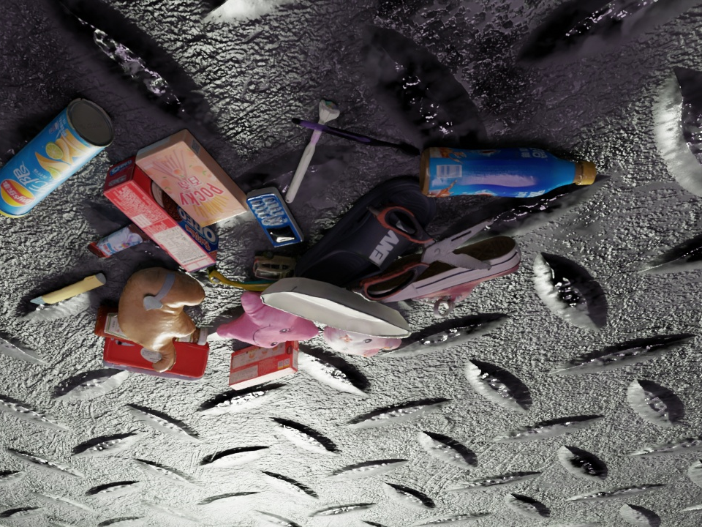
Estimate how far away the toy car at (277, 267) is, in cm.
109.3
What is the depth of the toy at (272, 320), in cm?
118.1
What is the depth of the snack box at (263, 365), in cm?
130.4
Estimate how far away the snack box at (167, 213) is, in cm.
99.2
